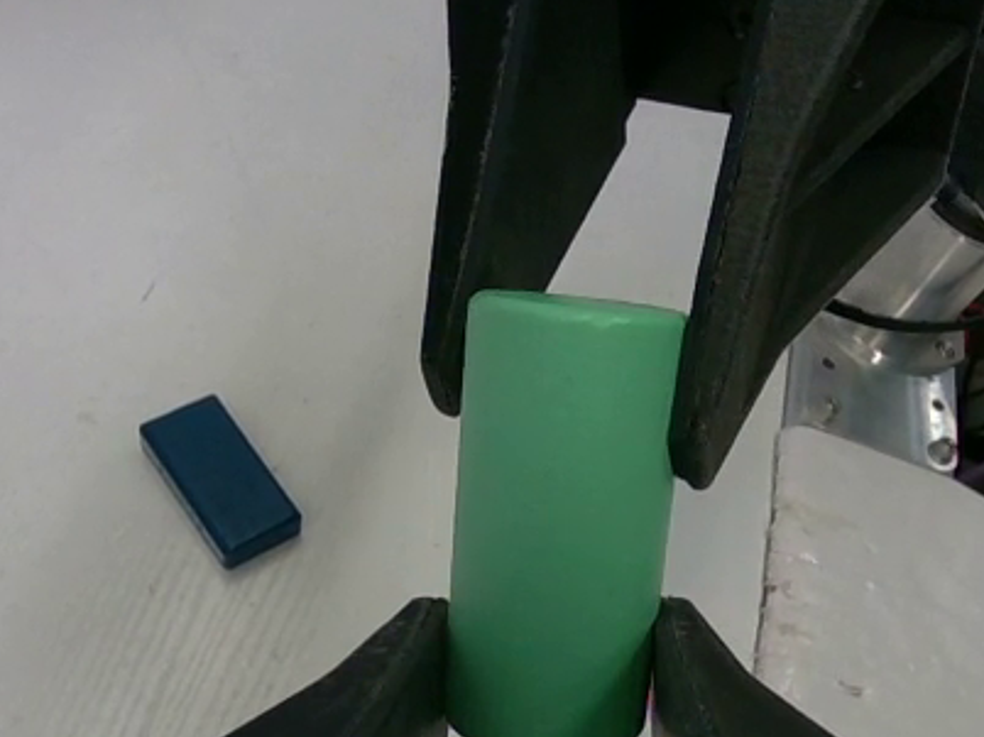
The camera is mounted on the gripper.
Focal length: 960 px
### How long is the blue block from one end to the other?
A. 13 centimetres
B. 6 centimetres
B

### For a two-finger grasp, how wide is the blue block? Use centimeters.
3 centimetres

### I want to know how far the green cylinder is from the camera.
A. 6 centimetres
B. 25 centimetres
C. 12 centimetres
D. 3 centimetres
C

